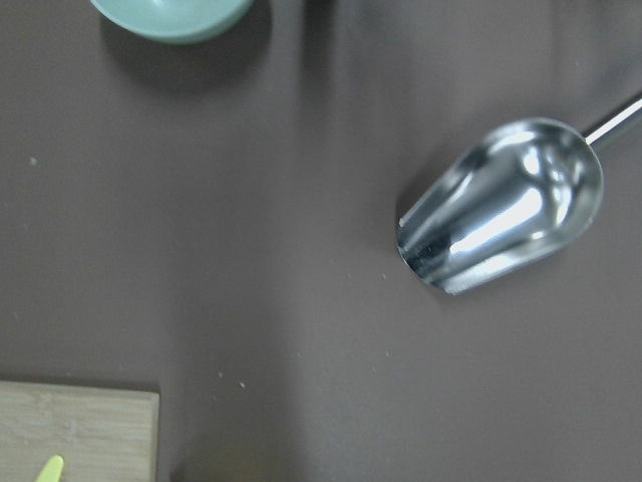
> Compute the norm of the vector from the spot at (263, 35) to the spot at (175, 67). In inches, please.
2.9 inches
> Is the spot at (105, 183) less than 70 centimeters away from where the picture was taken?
Yes
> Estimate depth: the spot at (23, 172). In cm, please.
37.1 centimeters
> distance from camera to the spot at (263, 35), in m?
0.365 meters
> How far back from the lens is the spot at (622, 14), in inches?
14.1 inches
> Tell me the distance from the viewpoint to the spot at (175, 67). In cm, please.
36.7 centimeters
